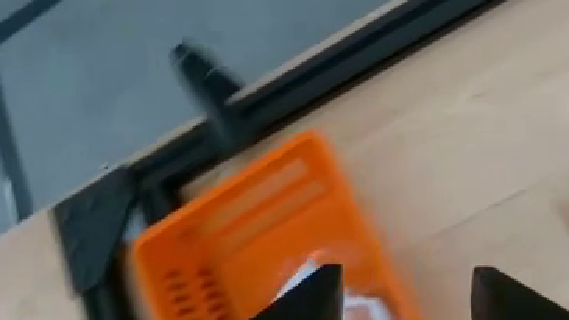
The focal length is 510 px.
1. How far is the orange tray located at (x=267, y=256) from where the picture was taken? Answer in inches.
About 11.1 inches
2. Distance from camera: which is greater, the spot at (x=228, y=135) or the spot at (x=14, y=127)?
The spot at (x=14, y=127)
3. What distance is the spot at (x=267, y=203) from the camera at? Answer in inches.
About 10.6 inches
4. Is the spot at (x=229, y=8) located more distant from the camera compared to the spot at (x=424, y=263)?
Yep
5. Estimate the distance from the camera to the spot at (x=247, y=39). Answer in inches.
About 45.5 inches
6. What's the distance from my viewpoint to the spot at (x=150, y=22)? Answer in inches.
About 51.5 inches
